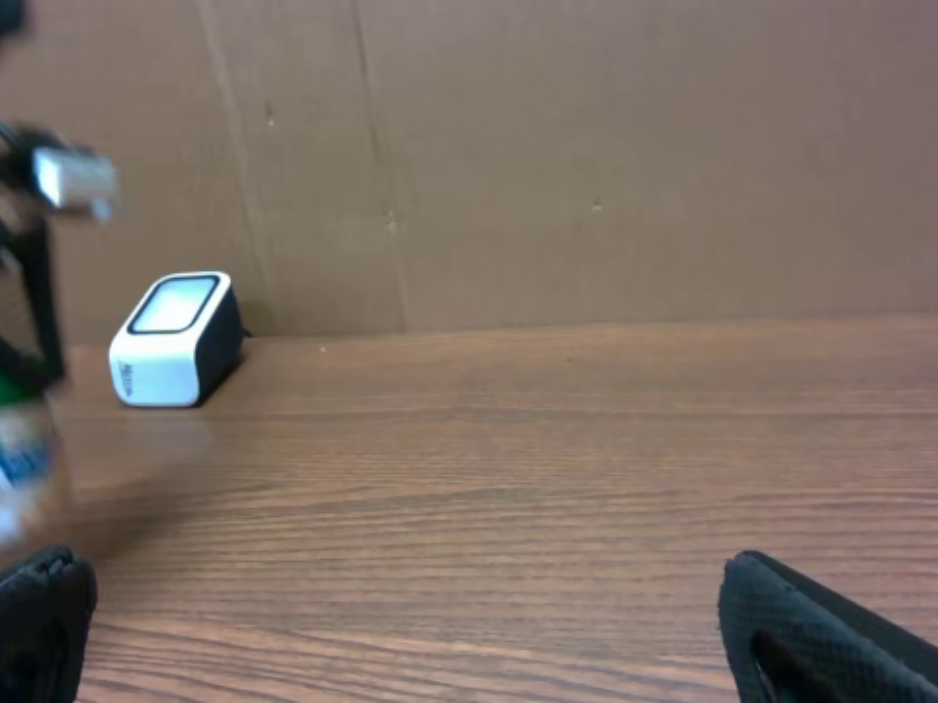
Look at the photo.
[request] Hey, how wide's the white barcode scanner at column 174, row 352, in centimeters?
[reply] roughly 11.5 centimeters
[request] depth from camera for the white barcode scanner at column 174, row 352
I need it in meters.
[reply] The depth is 0.554 meters.
